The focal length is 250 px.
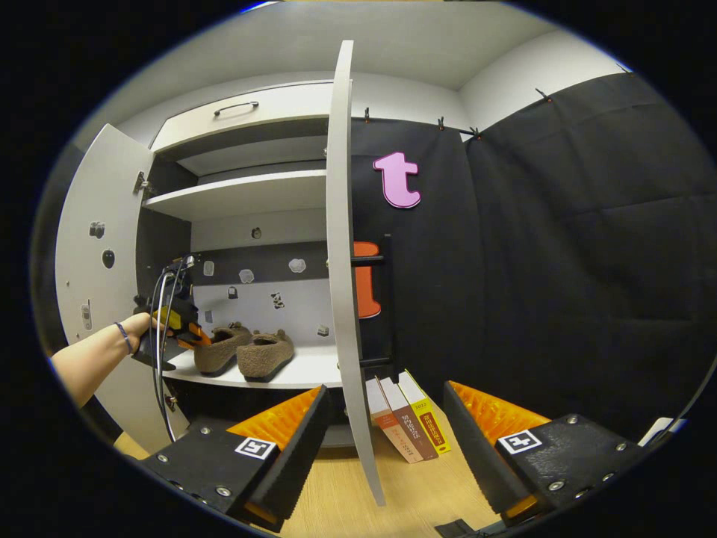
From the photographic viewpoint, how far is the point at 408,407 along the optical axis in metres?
0.412

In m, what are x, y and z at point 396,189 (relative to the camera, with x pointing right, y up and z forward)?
(0.150, 0.367, 0.908)

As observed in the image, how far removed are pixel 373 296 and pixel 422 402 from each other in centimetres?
50.4

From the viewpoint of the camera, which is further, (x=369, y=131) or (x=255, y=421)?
(x=369, y=131)

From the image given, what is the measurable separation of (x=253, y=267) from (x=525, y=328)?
3.508ft

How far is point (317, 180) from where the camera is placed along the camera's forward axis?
47.9 centimetres

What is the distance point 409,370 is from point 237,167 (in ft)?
3.595

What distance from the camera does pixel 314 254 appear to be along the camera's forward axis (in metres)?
0.721

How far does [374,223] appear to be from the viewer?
90.0 centimetres

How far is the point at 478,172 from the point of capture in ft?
3.223

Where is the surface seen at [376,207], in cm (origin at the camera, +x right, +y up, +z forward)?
(6.8, 27.4, 90.1)

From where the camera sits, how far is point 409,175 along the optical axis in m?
0.928

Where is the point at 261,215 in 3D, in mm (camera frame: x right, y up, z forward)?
(-313, 194, 704)

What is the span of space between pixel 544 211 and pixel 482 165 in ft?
1.454

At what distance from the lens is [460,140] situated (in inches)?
38.20

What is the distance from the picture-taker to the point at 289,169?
27.25 inches

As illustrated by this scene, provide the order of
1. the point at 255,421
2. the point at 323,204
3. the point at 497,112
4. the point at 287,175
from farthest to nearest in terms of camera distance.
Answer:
the point at 497,112, the point at 323,204, the point at 287,175, the point at 255,421

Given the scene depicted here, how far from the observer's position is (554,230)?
0.652 metres

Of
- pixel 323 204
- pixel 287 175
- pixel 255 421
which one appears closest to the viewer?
pixel 255 421

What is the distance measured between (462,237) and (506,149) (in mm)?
543

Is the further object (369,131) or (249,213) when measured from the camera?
(369,131)

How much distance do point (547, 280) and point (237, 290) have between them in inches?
43.46

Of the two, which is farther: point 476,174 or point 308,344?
point 476,174
